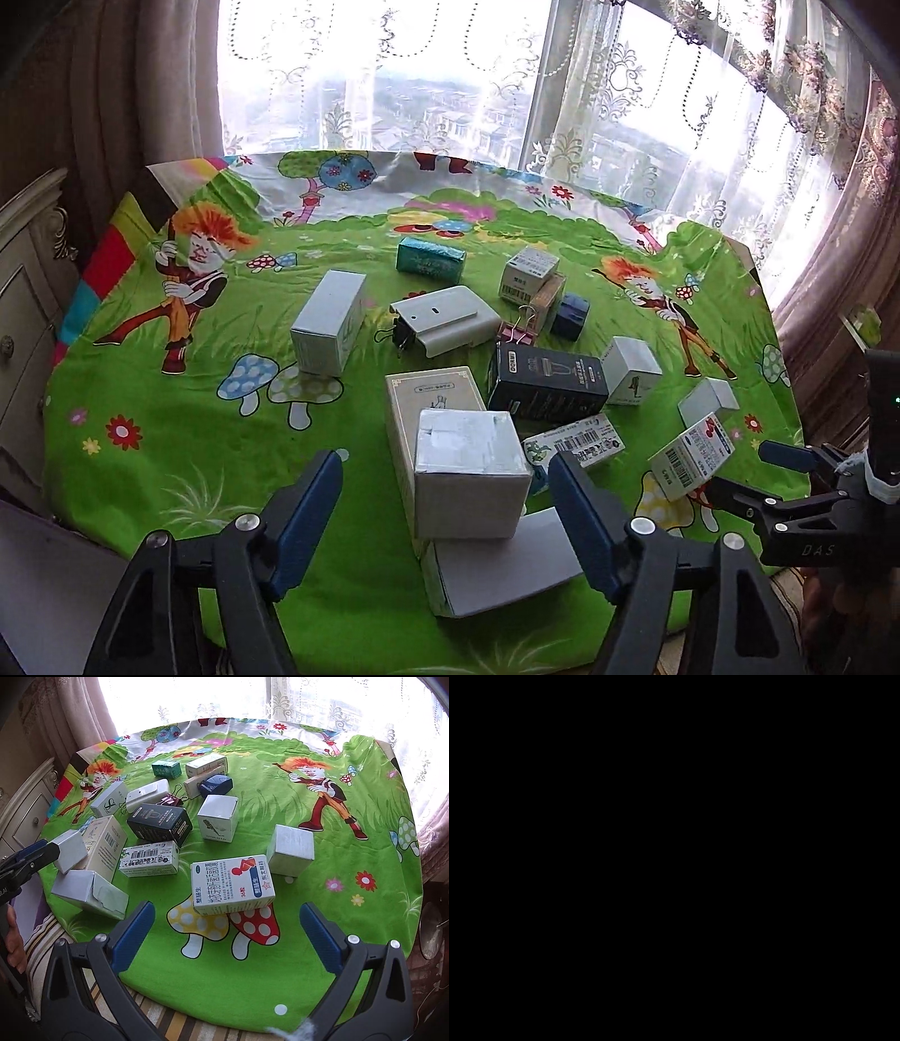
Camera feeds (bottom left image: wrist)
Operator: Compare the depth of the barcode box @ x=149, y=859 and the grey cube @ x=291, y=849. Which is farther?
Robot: the barcode box
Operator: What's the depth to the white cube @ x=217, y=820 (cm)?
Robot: 19.0 centimetres
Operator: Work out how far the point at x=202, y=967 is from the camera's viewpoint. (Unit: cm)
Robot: 13.3 centimetres
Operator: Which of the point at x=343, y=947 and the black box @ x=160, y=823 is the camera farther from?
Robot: the black box @ x=160, y=823
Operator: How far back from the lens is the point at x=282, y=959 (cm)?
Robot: 13.2 centimetres
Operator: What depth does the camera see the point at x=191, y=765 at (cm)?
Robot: 27.7 centimetres
